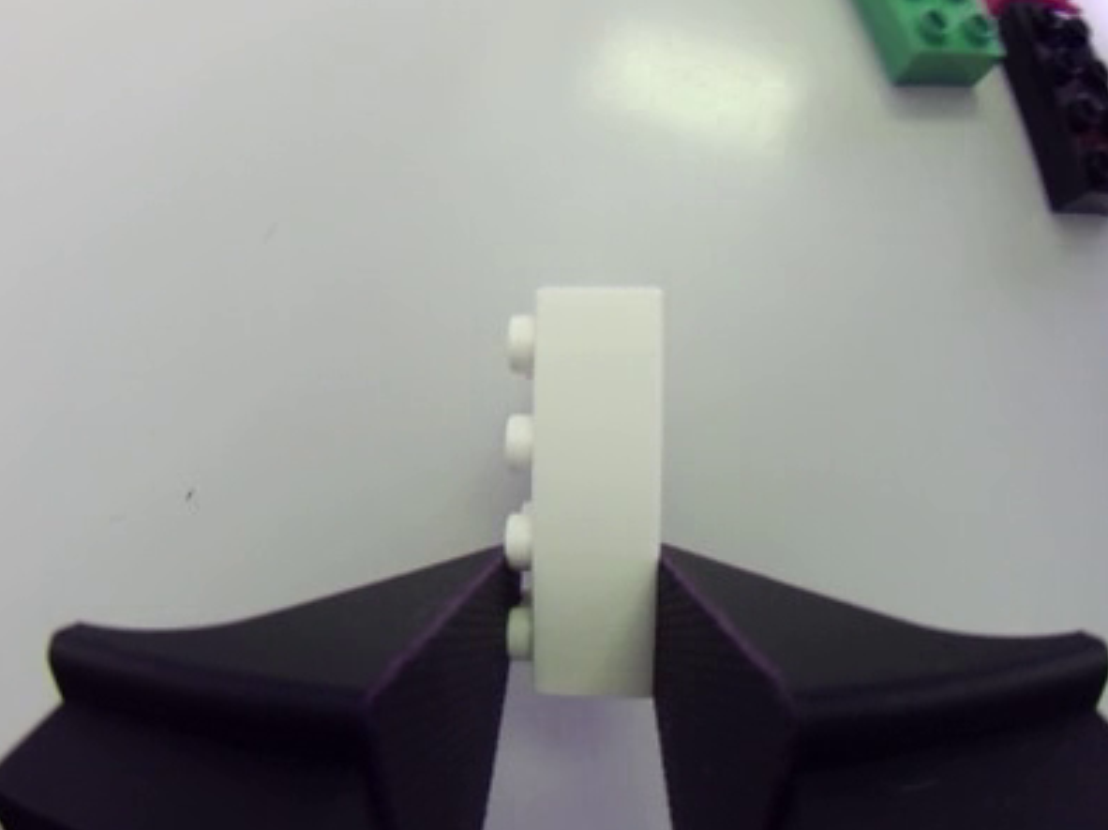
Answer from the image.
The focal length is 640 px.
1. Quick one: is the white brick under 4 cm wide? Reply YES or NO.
YES
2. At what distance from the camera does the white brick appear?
11 cm
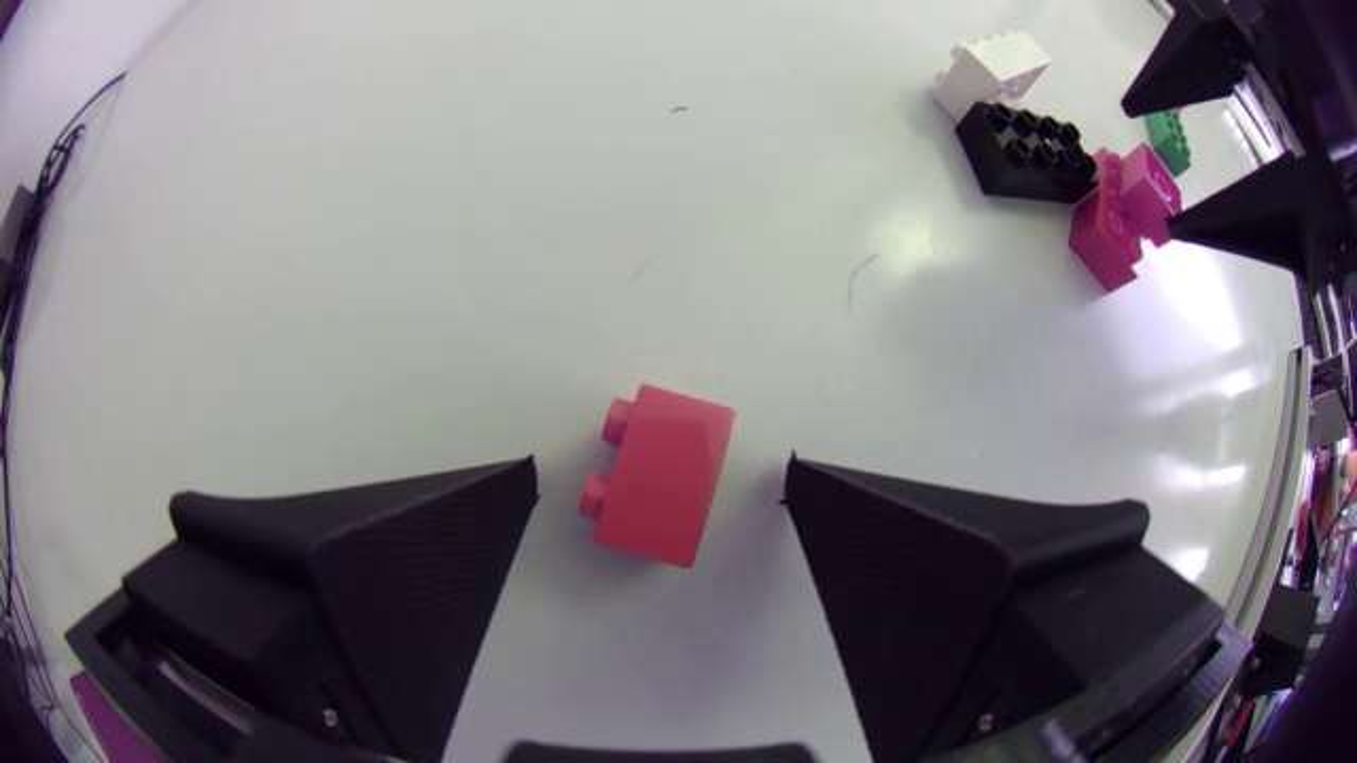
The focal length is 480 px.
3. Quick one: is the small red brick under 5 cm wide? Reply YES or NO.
YES
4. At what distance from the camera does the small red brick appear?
9 cm
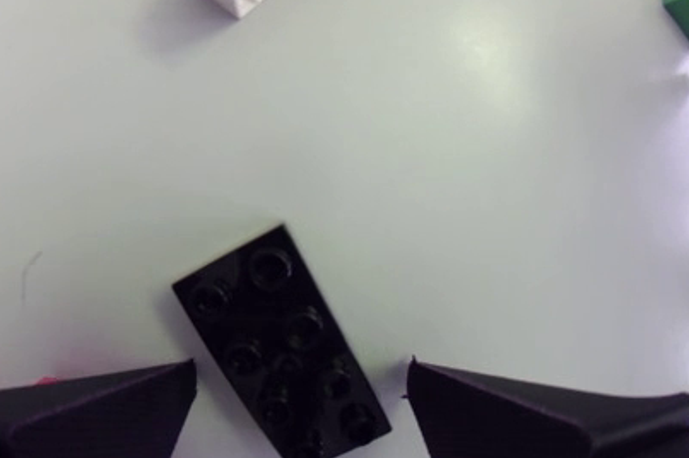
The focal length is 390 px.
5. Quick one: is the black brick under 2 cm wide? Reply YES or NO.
NO
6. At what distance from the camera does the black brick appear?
11 cm
